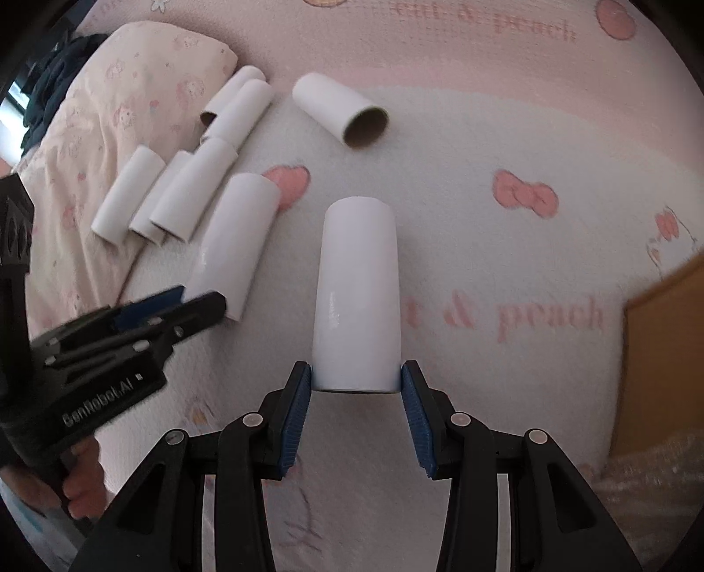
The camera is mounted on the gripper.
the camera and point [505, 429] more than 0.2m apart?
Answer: no
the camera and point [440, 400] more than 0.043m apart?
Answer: yes
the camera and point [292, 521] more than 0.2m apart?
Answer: no
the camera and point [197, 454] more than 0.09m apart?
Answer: no
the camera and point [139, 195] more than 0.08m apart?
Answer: yes
